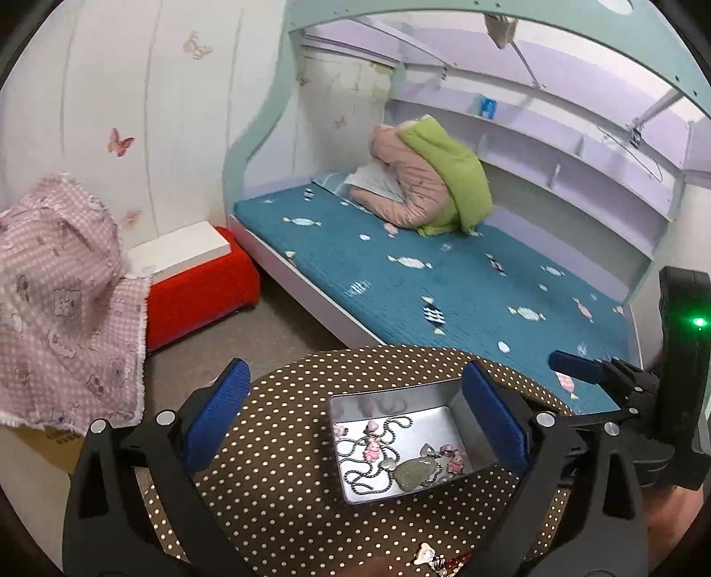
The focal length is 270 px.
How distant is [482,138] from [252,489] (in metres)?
1.67

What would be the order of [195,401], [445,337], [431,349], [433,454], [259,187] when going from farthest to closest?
[259,187] > [445,337] > [431,349] > [433,454] > [195,401]

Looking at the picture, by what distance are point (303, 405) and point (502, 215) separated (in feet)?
5.26

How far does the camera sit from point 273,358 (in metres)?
1.11

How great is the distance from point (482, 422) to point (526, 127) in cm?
164.9

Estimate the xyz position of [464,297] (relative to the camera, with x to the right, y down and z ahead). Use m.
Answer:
(0.386, 0.043, 0.920)

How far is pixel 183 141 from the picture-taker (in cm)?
90.0

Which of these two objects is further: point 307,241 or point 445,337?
point 307,241

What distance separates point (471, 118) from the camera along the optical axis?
1288 millimetres

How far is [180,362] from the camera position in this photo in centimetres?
97.7

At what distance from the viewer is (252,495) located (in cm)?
17.8

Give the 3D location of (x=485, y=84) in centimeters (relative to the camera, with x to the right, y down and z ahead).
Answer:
(77.0, -119.9, 114.9)

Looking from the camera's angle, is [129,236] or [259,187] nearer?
[129,236]

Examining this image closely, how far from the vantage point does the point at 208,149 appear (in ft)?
3.32

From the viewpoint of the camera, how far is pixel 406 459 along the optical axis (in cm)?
22.8

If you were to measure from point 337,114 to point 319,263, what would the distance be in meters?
1.04

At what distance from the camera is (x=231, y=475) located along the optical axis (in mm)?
189

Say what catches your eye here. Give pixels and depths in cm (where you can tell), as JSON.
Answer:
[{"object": "tangled chain", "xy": [365, 471]}, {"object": "tin", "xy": [402, 444], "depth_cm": 24.1}]
